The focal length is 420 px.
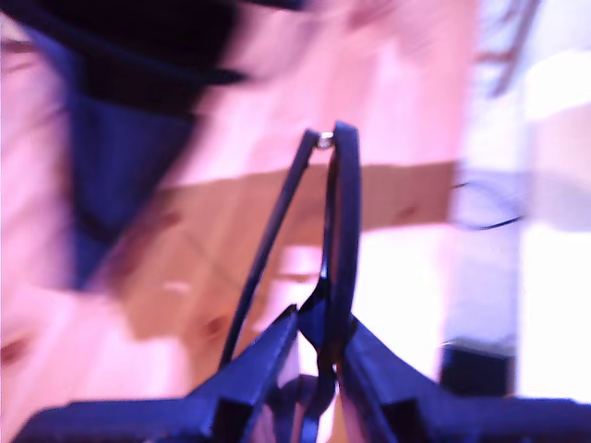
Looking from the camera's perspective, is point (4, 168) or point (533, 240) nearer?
point (533, 240)

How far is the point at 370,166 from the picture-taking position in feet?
1.125

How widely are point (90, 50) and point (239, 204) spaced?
0.234 metres

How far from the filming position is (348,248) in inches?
3.84

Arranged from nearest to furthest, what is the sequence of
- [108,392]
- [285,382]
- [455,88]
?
[285,382], [108,392], [455,88]

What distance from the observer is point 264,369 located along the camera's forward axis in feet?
0.296

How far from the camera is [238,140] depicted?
0.377 metres

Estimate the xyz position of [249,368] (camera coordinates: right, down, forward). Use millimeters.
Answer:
(-11, 31, 91)

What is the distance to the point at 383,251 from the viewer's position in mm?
304

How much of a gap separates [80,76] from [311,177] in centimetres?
24.4

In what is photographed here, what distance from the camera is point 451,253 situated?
29.7cm

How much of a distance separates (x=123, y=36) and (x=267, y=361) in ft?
0.301

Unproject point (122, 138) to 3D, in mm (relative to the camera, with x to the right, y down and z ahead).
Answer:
(-50, -24, 116)

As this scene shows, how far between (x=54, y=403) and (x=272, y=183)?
0.220 m

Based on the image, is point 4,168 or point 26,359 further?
point 4,168

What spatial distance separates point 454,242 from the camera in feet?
0.987

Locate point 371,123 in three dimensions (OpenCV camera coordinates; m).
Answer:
(0.061, -0.090, 0.365)

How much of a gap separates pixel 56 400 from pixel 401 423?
0.294m

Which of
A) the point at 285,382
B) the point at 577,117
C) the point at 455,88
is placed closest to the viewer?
the point at 285,382

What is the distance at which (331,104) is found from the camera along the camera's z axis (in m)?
0.383

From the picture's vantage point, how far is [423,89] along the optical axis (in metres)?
0.375

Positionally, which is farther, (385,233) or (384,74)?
(384,74)

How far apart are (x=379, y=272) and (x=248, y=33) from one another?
0.305 meters
